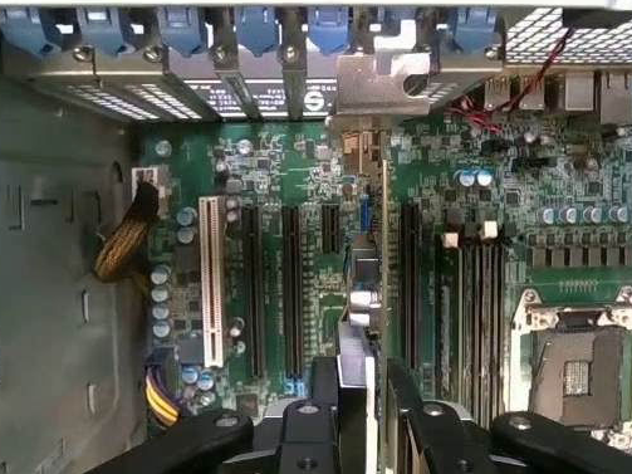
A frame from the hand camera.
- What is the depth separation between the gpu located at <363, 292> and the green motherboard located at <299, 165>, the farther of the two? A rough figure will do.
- 11 cm.
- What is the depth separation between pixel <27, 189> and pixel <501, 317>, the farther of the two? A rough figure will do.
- 11 cm.
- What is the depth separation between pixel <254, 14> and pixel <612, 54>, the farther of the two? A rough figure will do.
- 7 cm.
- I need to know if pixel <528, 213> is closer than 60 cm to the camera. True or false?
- True.
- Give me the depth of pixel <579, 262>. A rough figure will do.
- 26 cm.
